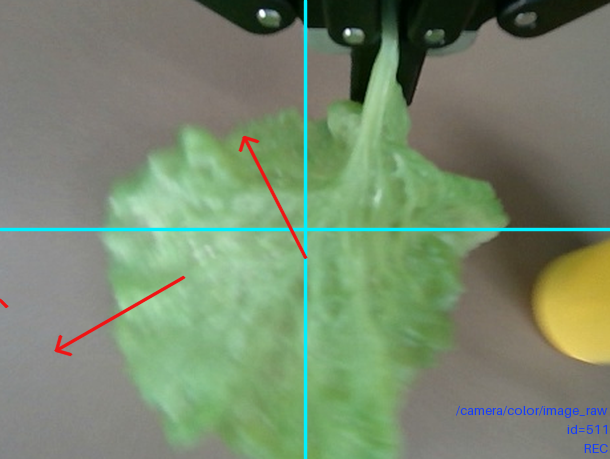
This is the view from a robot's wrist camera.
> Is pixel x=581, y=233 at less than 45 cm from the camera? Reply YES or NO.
YES
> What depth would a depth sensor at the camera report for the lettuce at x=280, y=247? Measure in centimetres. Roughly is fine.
15
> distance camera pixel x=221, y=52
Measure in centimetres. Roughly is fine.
23
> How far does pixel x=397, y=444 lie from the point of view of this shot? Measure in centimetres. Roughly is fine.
18
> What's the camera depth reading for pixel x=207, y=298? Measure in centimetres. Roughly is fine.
17
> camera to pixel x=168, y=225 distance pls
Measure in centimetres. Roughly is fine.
16
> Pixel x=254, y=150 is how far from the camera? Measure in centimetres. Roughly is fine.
15
